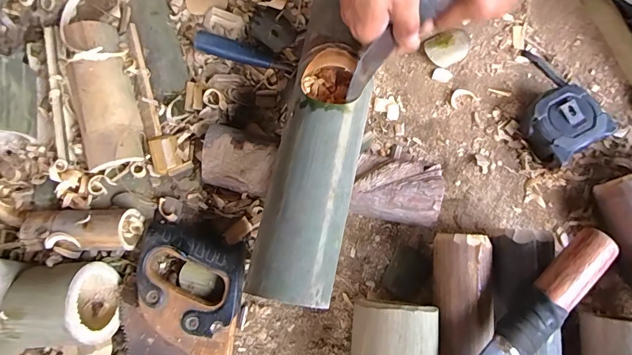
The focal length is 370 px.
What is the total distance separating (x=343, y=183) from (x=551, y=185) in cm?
27.8

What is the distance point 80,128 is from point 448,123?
1.454 ft

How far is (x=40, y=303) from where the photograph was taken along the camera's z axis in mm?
344

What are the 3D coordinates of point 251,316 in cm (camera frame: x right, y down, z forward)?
(-7.2, 15.5, 41.3)

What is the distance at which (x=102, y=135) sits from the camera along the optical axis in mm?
422

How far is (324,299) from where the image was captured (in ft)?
1.040

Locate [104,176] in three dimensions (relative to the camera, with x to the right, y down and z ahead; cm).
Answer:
(-24.6, -0.1, 43.0)

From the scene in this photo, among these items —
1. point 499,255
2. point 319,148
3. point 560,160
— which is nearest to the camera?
point 319,148

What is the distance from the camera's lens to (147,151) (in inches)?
17.36

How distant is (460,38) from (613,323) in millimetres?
354

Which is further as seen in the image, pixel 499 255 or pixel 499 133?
pixel 499 133

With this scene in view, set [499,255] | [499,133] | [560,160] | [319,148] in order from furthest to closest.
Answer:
[499,133]
[560,160]
[499,255]
[319,148]

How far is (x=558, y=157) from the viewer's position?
0.421m

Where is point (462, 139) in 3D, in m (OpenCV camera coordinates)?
(0.183, -0.047, 0.462)

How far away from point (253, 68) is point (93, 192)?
244 millimetres

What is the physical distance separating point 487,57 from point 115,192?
0.494 metres

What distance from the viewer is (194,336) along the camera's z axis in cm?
38.9

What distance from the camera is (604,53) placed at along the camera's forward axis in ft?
1.566

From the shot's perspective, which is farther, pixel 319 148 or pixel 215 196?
pixel 215 196

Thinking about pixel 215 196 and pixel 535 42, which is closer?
pixel 215 196

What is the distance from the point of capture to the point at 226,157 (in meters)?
0.418

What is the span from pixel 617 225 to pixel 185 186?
18.89 inches

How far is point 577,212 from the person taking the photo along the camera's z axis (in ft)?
1.437
